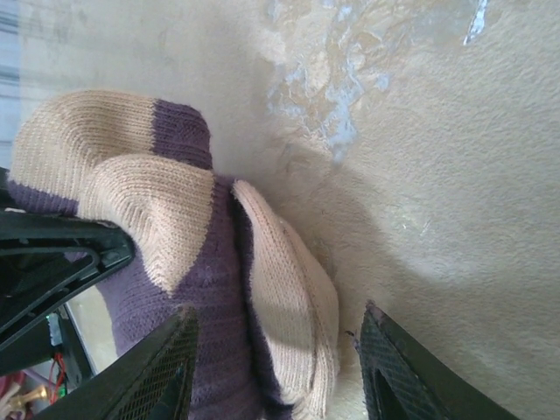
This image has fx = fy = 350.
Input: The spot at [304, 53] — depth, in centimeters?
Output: around 11.3 cm
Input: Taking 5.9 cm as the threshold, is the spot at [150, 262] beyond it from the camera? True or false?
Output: true
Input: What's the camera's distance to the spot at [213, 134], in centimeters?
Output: around 15.4 cm
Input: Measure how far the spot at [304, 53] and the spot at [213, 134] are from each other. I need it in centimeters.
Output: around 5.9 cm
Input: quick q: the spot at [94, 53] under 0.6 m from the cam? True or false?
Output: true
